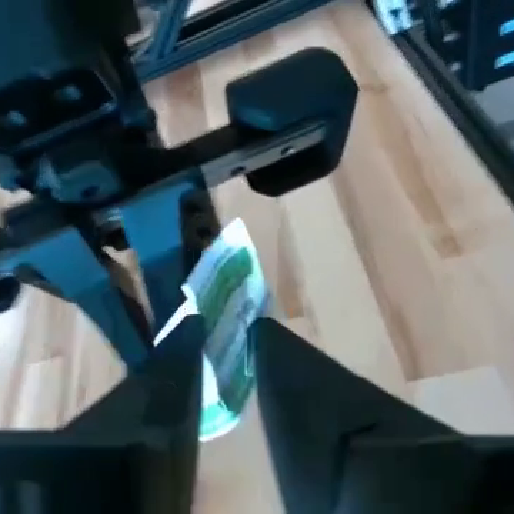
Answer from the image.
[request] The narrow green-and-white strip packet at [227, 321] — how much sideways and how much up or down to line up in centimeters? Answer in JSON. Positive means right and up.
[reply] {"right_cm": -0.3, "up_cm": 0.9}
